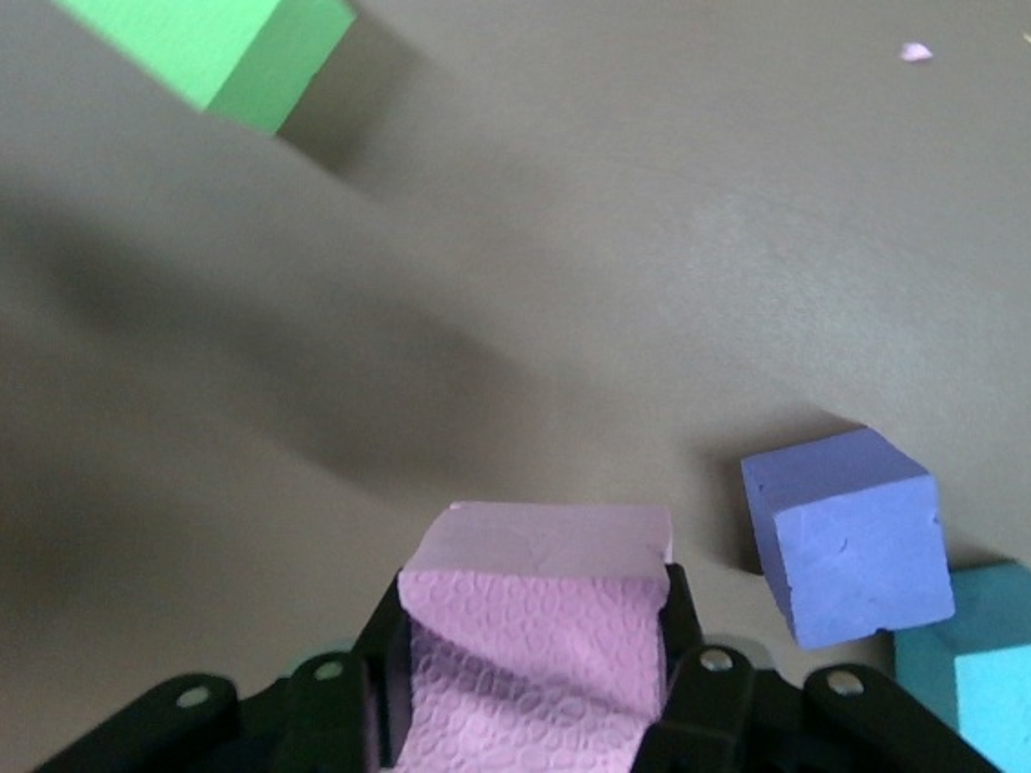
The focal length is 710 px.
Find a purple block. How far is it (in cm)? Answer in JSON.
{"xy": [844, 507], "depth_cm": 26.2}
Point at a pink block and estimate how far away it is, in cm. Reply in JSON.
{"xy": [532, 600], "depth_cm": 13.4}
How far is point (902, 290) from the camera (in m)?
0.301
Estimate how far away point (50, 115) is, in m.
0.285
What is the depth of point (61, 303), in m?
0.295
